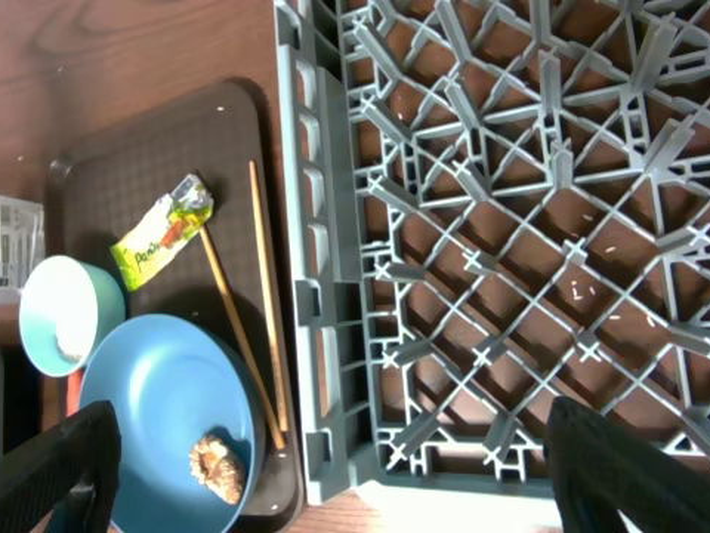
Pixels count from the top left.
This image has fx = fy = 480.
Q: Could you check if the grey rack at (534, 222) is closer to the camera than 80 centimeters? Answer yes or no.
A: yes
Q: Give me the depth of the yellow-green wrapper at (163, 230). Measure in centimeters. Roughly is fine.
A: 47 centimeters
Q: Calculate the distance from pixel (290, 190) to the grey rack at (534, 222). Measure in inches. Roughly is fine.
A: 7 inches
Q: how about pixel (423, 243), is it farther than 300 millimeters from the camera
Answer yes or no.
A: yes
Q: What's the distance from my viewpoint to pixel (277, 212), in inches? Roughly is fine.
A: 17 inches
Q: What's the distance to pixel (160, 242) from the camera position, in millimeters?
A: 472 millimeters
